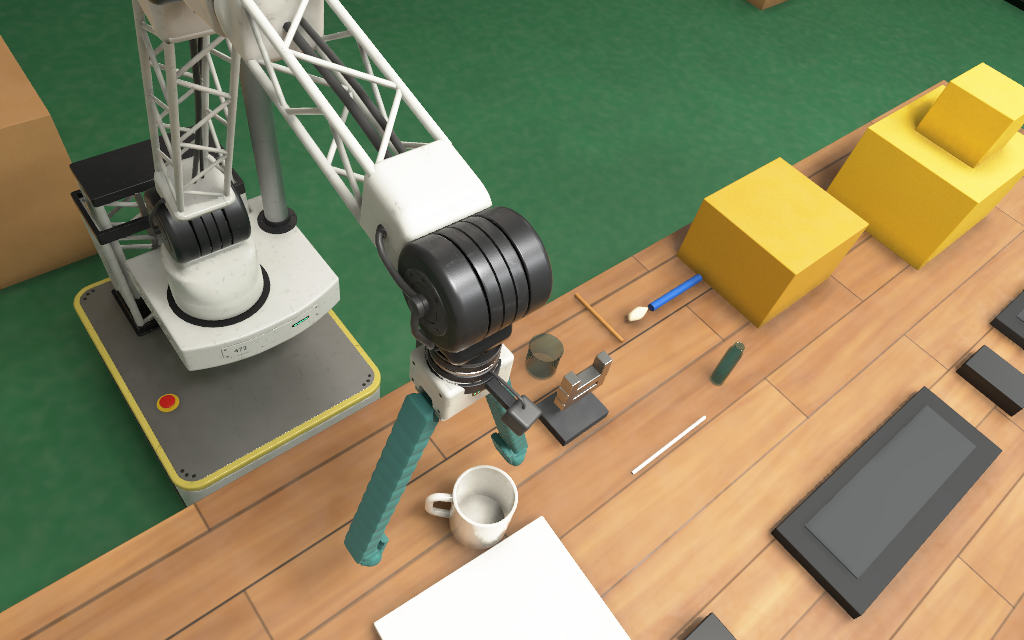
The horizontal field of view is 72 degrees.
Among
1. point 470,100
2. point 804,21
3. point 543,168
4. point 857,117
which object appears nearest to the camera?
point 543,168

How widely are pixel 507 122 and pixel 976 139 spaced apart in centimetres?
179.7

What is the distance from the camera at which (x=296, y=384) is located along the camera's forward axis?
169.8 centimetres

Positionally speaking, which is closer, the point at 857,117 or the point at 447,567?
the point at 447,567

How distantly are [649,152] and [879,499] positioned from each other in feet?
6.563

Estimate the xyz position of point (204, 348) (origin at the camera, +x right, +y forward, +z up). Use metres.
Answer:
(-0.624, 1.441, -0.058)

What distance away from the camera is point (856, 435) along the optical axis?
1.243 metres

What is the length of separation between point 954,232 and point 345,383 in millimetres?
1380

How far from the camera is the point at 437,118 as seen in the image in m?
2.826

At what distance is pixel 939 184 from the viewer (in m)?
1.412

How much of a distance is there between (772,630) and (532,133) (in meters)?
2.211

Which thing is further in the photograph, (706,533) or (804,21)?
(804,21)

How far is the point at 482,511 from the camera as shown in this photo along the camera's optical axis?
3.459ft

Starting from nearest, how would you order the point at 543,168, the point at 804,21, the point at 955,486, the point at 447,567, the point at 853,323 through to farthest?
the point at 447,567
the point at 955,486
the point at 853,323
the point at 543,168
the point at 804,21

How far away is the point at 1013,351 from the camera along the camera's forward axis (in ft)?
4.665

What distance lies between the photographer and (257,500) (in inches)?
40.24

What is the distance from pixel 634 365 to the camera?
1.265 meters

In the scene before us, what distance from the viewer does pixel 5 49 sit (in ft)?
6.244

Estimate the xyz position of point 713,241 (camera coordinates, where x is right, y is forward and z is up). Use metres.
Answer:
(0.383, 1.350, 0.149)

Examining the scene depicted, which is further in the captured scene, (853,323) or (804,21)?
(804,21)

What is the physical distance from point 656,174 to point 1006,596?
199.4 cm

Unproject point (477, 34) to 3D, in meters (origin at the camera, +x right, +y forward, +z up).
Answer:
(-0.157, 3.231, 1.298)

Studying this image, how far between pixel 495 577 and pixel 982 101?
1.272m
